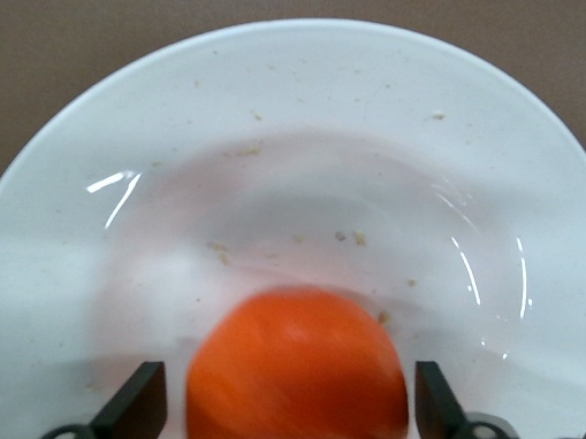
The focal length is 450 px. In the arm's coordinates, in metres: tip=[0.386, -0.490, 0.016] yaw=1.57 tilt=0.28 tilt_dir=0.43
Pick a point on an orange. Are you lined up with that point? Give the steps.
Orange: pixel (297, 379)
Spot straight below the gripper: (291, 373)
Offset right in the image ≈ 0.001 m
Offset up in the image ≈ 0.021 m
Image right, in the arm's axes = (cos(yaw), sin(yaw)) = (cos(1.57), sin(1.57)) = (0.001, 1.000)
Image up, in the arm's axes = (-sin(yaw), cos(yaw)) = (-1.000, 0.001)
Move = offset right × image right + offset up × image up = 0.001 × (0.001, 1.000) + 0.021 × (-1.000, 0.001) = (-0.021, 0.001) m
Goal = tip + move = (0.386, -0.490) + (-0.021, 0.001) = (0.365, -0.489) m
Distance to move = √((-0.021)² + 0.001²) = 0.021 m
Lined up (within 0.02 m)? 0.021 ≥ 0.02, so no
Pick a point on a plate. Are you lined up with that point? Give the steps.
Plate: pixel (293, 108)
Spot straight below the gripper: (291, 373)
Offset right in the image ≈ 0.005 m
Offset up in the image ≈ 0.094 m
Image right, in the arm's axes = (cos(yaw), sin(yaw)) = (cos(1.57), sin(1.57)) = (0.001, 1.000)
Image up, in the arm's axes = (-sin(yaw), cos(yaw)) = (-1.000, 0.001)
Move = offset right × image right + offset up × image up = 0.005 × (0.001, 1.000) + 0.094 × (-1.000, 0.001) = (-0.094, 0.005) m
Goal = tip + move = (0.386, -0.490) + (-0.094, 0.005) = (0.292, -0.485) m
Distance to move = √((-0.094)² + 0.005²) = 0.094 m
Lined up (within 0.02 m)? 0.094 ≥ 0.02, so no
